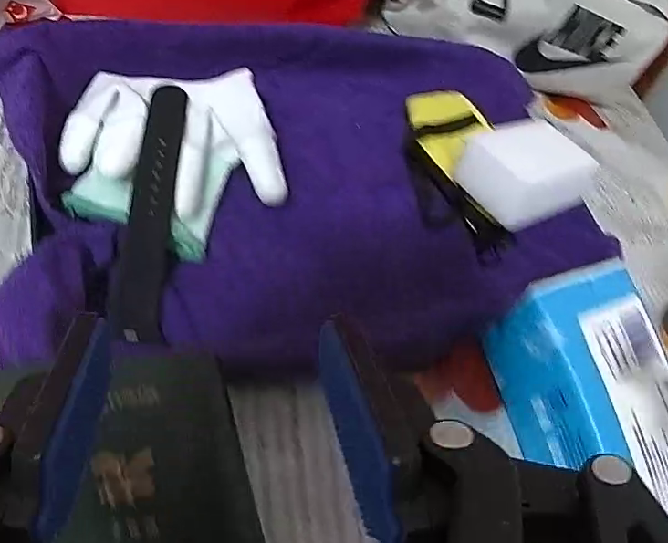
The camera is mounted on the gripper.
| additional distance the purple cloth at pixel (316, 210) beyond pixel (352, 525) (cm) | 7.3 |
| farther target (pixel (380, 161), the white sponge block at pixel (526, 178)) | pixel (380, 161) |
| depth to the yellow pouch at pixel (443, 119) (cm) | 34.6 |
| viewer distance to the black strap at pixel (148, 217) (cm) | 24.1 |
| the blue box at pixel (607, 401)/the dark green booklet at pixel (152, 537) farther from lens | blue box |
